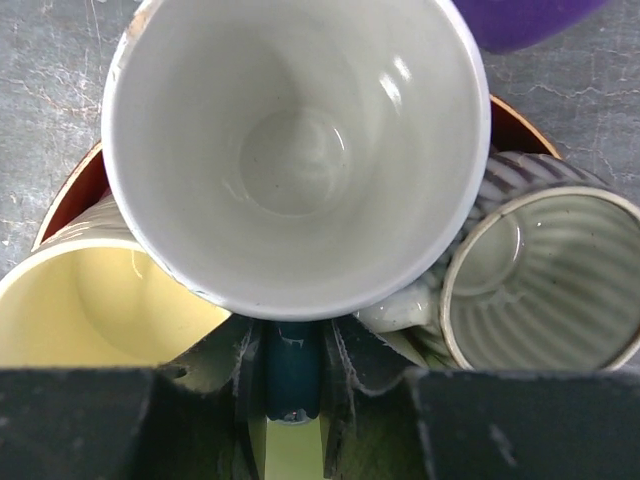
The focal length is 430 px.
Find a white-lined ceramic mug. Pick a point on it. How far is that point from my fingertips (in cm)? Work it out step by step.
Where the fingertips would meet: pixel (294, 290), depth ≈ 15.0 cm
White-lined ceramic mug: pixel (296, 110), depth ≈ 13.5 cm
Forward = object depth - fingertip depth = 13.5 - 15.0 = -1.5 cm
Right of the fingertips ≈ 0.1 cm
Down from the fingertips ≈ -5.8 cm
Distance = sqrt(forward^2 + right^2 + down^2) = sqrt((-1.5)^2 + 0.1^2 + (-5.8)^2) = 6.0 cm
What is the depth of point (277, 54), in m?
0.115
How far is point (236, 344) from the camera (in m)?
0.090
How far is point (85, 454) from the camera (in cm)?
3.0
